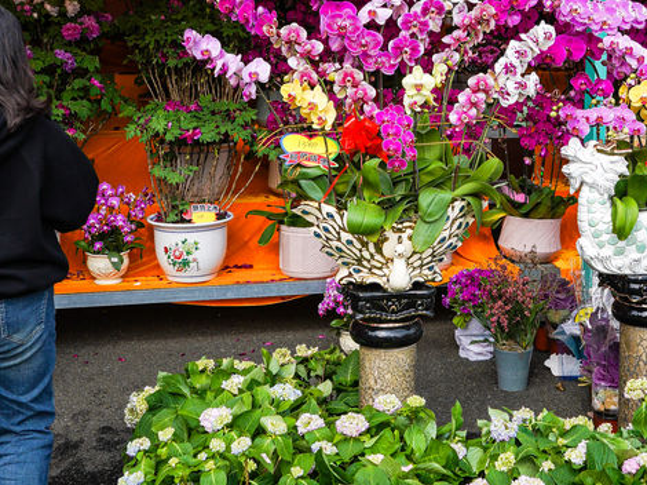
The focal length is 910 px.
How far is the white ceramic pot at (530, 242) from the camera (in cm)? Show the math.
Opposite edges: (498, 239), (560, 239)
True size ≈ 28.1 cm
Apparent size = 560 - 498 = 62 px
Depth = focal length * true size / apparent size = 910 * 28.1 / 62 = 412.4 cm
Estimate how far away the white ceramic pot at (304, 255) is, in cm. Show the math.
Opposite edges: (279, 267), (337, 267)
True size ≈ 25.8 cm
Apparent size = 337 - 279 = 58 px
Depth = focal length * true size / apparent size = 910 * 25.8 / 58 = 404.8 cm
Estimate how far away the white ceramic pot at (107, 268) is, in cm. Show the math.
Opposite edges: (85, 264), (129, 264)
True size ≈ 18.5 cm
Apparent size = 129 - 85 = 44 px
Depth = focal length * true size / apparent size = 910 * 18.5 / 44 = 382.6 cm
